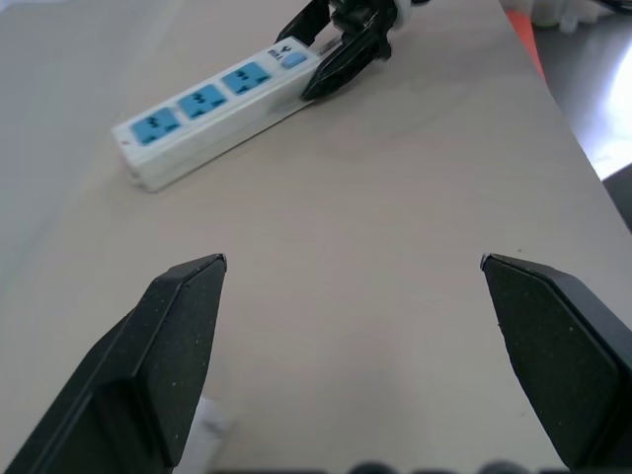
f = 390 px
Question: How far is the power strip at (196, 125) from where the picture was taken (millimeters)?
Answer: The depth is 285 mm.

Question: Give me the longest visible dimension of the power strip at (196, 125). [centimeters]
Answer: Looks like 16.1 cm.

